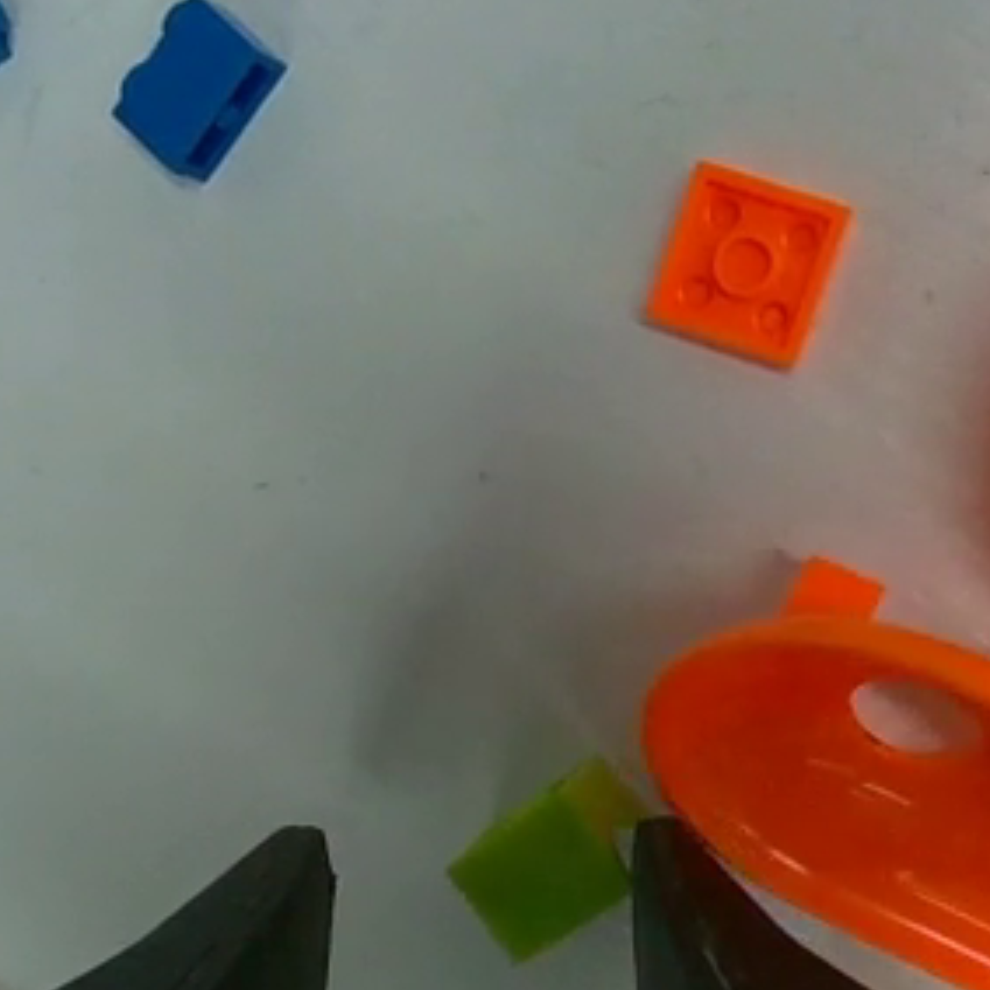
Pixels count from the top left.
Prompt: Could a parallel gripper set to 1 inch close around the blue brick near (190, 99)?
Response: Yes

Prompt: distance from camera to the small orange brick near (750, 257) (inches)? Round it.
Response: 5 inches

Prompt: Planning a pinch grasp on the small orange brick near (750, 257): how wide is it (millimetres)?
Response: 16 millimetres

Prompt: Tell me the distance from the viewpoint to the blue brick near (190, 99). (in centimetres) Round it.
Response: 14 centimetres

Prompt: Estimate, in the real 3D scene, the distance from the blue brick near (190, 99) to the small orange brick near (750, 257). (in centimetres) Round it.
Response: 6 centimetres

